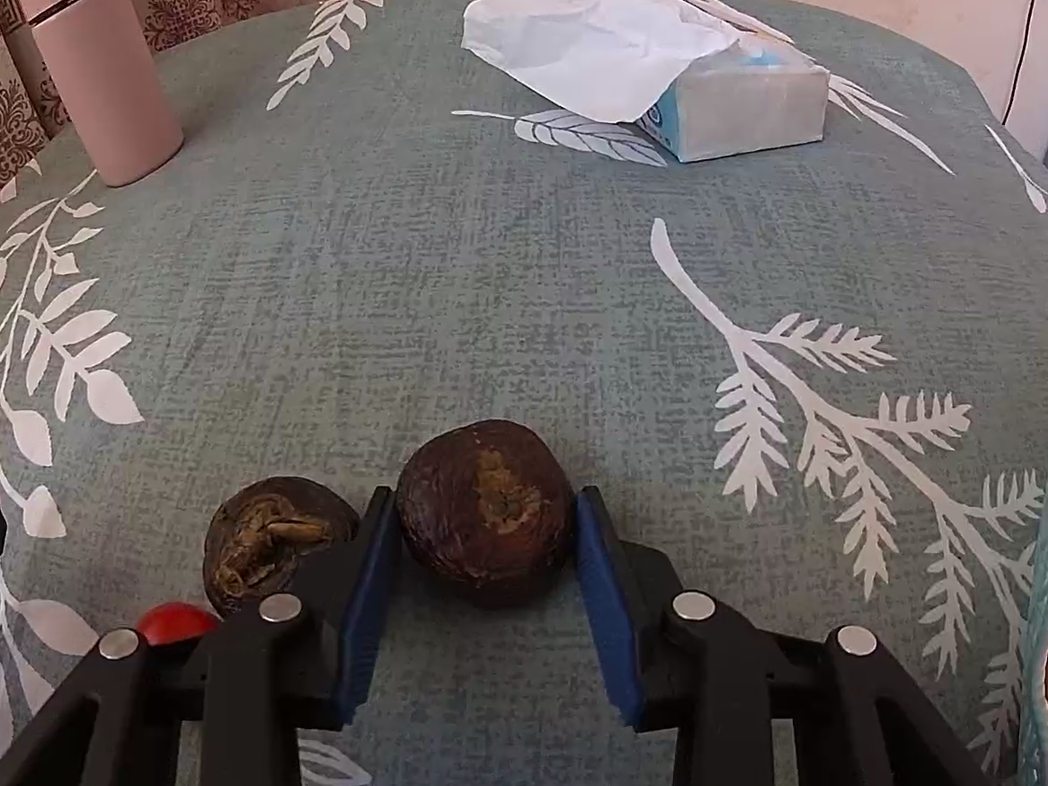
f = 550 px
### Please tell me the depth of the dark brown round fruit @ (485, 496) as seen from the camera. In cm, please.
11.0 centimeters.

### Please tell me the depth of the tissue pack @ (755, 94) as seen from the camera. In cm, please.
19.1 centimeters.

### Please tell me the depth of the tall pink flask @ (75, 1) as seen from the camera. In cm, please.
18.9 centimeters.

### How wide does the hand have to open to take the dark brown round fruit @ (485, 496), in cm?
3.7 centimeters.

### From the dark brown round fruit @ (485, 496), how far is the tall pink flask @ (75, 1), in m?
0.326 meters.

